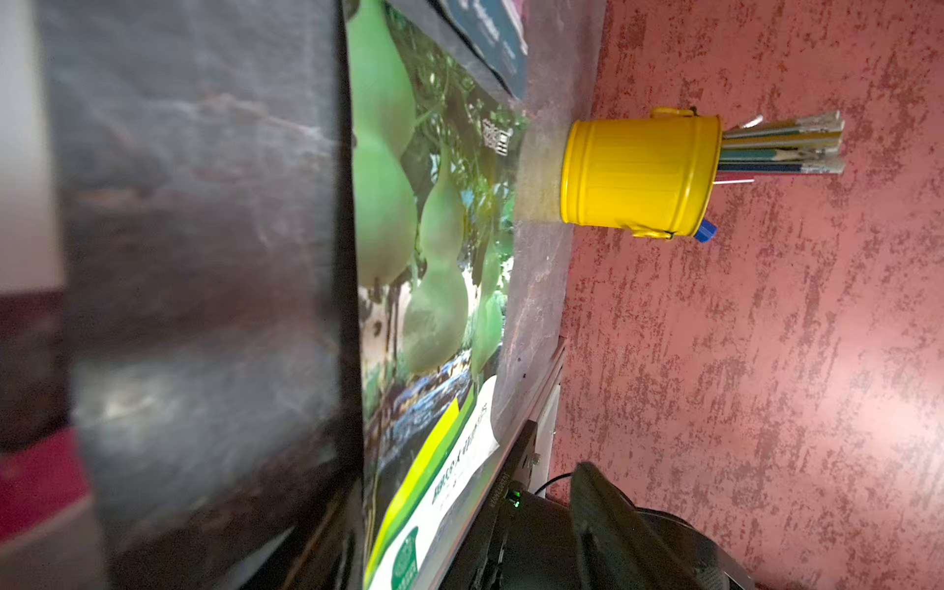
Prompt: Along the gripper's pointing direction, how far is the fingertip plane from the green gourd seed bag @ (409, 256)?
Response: 3.1 cm.

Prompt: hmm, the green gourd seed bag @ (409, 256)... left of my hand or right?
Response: Left.

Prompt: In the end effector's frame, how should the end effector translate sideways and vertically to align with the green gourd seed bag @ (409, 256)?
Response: 1.8 cm to the left / 5.2 cm up.

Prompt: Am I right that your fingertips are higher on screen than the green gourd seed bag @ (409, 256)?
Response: No.

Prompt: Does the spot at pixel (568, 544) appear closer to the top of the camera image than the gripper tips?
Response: No.

